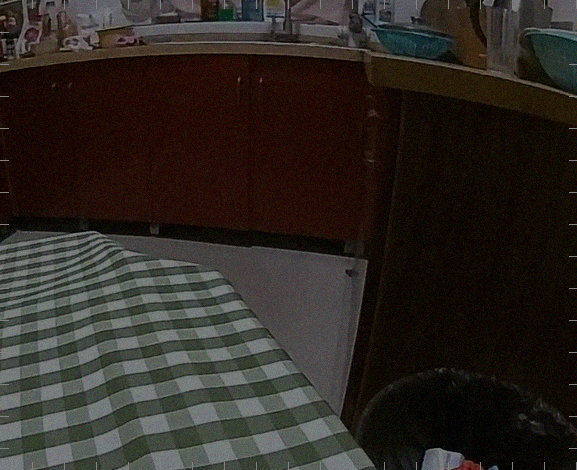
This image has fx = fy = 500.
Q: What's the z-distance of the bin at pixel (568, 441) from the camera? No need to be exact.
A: 37cm or so.
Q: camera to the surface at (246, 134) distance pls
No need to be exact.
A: It's about 177cm away.
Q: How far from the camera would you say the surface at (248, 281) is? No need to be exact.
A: Roughly 169cm from the viewpoint.
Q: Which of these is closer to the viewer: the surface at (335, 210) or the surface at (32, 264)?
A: The surface at (32, 264) is closer to the camera.
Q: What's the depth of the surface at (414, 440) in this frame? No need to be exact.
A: It's about 41cm away.
